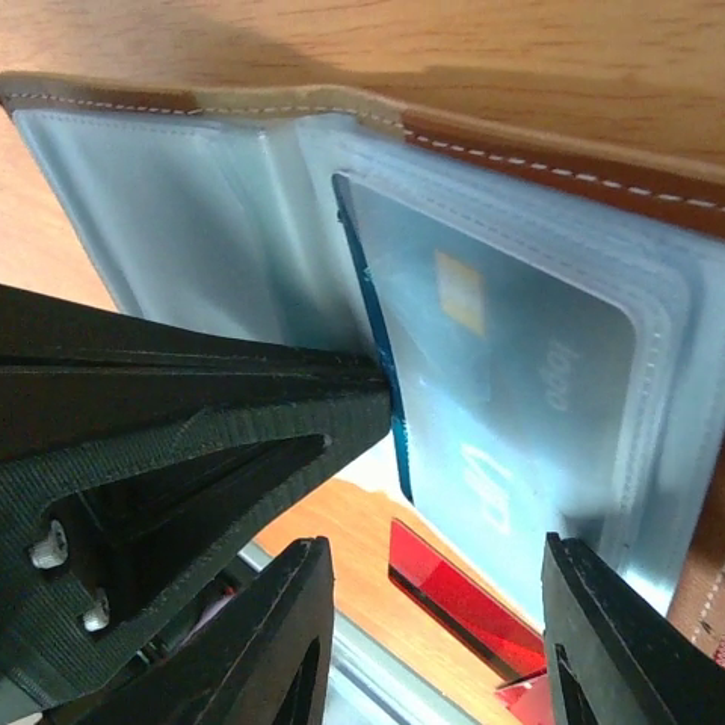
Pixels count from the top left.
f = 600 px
1. Is the gripper located left or right of the card holder at pixel 207,225 in the camera view?
Right.
2. down or up in the image to keep the gripper away from the card holder at pixel 207,225?
Down.
